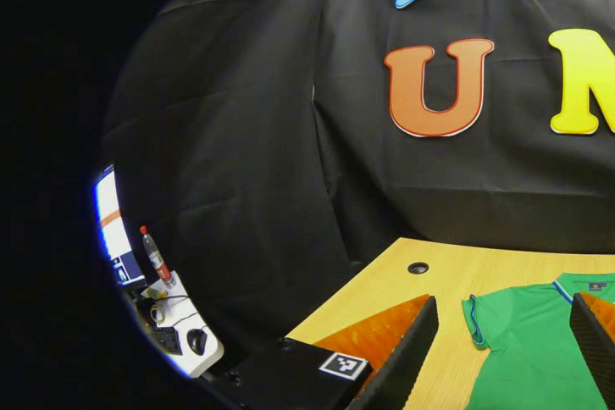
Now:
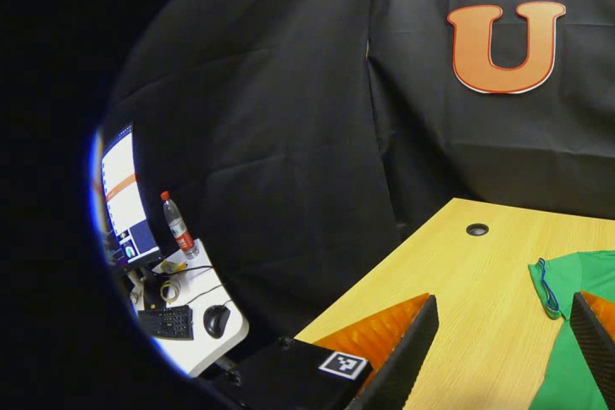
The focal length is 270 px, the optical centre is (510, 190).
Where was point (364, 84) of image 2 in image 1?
[312, 128]
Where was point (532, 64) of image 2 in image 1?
[462, 106]
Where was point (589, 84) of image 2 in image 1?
[517, 121]
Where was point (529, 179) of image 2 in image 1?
[466, 217]
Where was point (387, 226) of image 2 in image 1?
[341, 264]
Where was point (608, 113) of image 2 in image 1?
[536, 150]
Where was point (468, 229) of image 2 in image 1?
[409, 268]
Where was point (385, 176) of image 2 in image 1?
[336, 216]
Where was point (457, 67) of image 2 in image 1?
[393, 111]
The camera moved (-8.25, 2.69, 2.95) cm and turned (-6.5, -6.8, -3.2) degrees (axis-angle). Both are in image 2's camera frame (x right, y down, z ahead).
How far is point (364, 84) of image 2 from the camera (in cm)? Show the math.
In image 1: (312, 128)
Lens distortion: too large to triangulate
Estimated depth ≈ 63.1 cm
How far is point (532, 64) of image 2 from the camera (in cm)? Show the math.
In image 1: (462, 106)
Lens distortion: too large to triangulate
Estimated depth ≈ 58.4 cm
